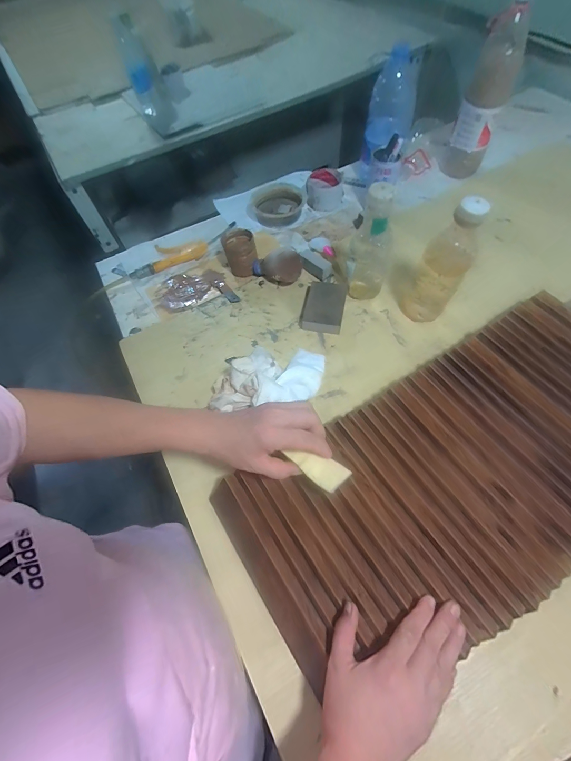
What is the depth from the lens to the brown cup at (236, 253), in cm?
65.7
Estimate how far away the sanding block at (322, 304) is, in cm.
59.2
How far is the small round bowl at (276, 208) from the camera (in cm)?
73.5
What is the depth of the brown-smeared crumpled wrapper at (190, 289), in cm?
66.8
